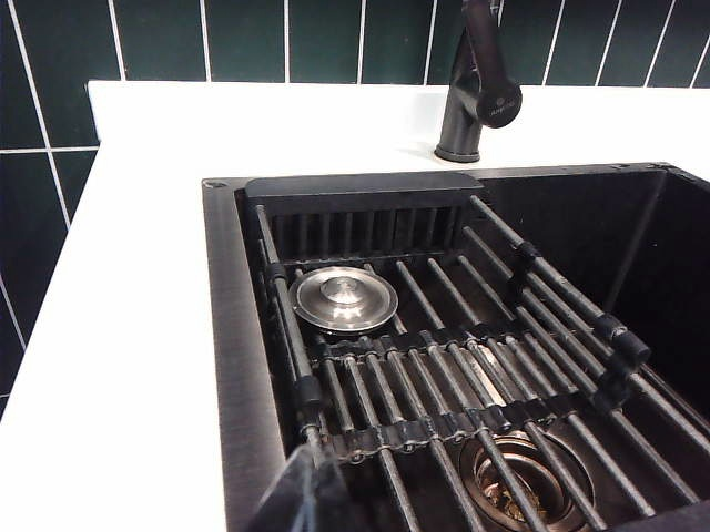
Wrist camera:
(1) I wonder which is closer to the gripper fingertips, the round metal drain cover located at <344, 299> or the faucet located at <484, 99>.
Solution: The round metal drain cover
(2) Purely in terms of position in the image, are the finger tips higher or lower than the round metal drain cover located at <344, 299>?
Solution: Lower
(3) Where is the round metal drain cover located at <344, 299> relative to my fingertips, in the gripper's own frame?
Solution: Left 0.8 cm, down 12.7 cm, forward 25.7 cm
